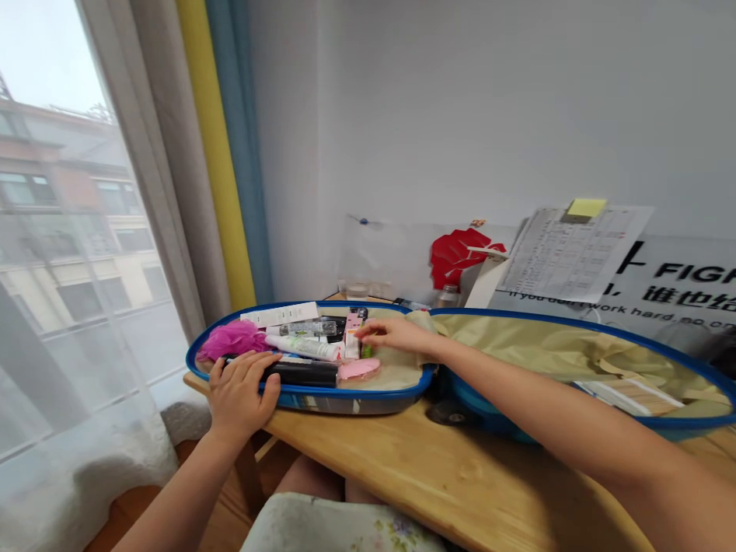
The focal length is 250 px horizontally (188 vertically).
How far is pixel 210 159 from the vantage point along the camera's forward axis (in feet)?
1.780

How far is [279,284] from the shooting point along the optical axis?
0.883 metres

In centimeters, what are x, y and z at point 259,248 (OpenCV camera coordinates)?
(-35.2, -11.5, 76.8)

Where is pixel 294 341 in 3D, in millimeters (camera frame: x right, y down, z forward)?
(-135, 160, 431)

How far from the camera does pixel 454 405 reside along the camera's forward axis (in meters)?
0.358

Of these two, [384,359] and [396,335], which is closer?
[396,335]

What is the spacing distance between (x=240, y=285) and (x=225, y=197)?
33.1cm

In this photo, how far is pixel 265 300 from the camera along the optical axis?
855 mm

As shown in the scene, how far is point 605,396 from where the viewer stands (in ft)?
1.381

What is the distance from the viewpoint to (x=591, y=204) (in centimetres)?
61.2

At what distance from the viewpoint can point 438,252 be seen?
0.779 meters

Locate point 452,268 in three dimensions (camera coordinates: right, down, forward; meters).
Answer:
(0.259, -0.029, 0.787)

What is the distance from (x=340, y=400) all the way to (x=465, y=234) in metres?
0.646

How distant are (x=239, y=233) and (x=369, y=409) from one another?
2.097 ft

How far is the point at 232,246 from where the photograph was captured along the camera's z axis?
0.659m

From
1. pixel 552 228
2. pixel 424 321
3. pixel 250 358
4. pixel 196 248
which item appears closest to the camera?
pixel 250 358

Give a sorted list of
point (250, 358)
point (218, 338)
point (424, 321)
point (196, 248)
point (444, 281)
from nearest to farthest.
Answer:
point (250, 358), point (218, 338), point (424, 321), point (196, 248), point (444, 281)

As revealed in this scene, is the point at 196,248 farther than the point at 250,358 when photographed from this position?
Yes

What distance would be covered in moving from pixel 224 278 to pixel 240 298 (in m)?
0.108

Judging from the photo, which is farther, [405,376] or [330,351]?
[330,351]

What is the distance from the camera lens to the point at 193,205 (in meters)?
0.555

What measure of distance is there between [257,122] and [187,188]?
1.052 feet

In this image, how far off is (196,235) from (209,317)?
1.071 ft
